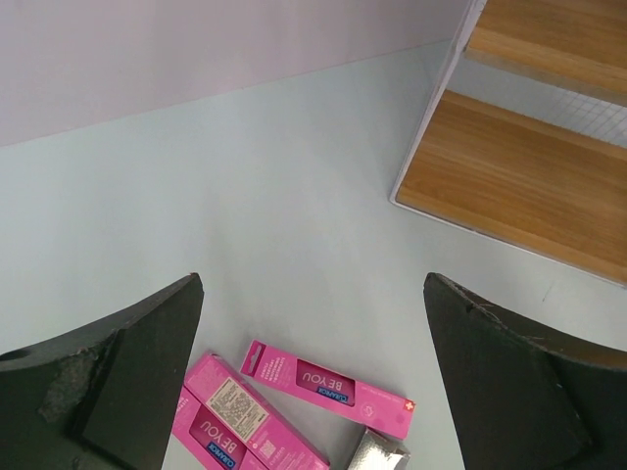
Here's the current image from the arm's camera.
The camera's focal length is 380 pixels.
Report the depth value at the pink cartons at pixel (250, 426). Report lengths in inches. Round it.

approx. 14 inches

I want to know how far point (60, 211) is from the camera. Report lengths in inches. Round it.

approx. 18 inches

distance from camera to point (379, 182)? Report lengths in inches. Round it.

approx. 19 inches

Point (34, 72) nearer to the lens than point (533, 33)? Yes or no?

no

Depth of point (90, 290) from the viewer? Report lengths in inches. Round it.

approx. 17 inches

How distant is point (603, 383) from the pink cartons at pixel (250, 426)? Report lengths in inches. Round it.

approx. 14 inches

